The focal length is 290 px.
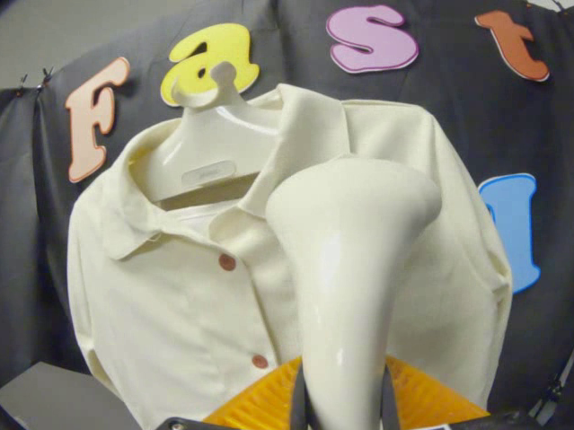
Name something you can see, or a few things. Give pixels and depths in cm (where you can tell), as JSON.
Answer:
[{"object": "cream buttoned shirt", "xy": [169, 303], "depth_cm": 21.8}, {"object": "cream garment steamer", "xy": [348, 258], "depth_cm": 11.4}, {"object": "glossy white plastic hanger", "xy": [205, 151]}]

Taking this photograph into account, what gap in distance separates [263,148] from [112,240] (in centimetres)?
15.7

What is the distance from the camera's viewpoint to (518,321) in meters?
0.455

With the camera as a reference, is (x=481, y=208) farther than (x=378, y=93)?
No

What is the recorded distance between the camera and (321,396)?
0.096 m

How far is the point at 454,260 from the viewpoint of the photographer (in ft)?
0.611

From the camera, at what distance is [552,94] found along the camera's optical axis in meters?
0.421

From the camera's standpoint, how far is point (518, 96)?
45.3 centimetres

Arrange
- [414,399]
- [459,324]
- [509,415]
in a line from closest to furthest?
[509,415], [414,399], [459,324]

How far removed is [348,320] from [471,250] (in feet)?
0.446

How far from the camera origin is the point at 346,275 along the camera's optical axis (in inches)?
4.43

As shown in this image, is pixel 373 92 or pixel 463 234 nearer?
pixel 463 234

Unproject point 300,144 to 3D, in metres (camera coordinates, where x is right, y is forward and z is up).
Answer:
(0.008, 0.212, 0.060)

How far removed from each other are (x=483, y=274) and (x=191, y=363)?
0.832ft

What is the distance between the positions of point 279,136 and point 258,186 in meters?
0.047

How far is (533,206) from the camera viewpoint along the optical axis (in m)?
0.449

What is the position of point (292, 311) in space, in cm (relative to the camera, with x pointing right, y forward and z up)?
(0.2, 20.4, -8.1)

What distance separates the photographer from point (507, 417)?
0.149 ft
